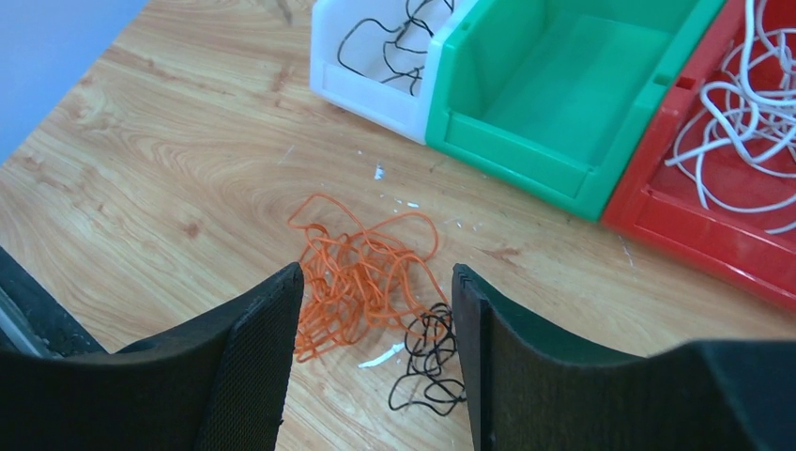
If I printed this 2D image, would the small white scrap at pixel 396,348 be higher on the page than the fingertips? Nope.
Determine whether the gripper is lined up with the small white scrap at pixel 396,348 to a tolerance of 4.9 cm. Nope.
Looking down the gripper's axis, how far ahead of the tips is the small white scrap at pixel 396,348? 2.3 cm.
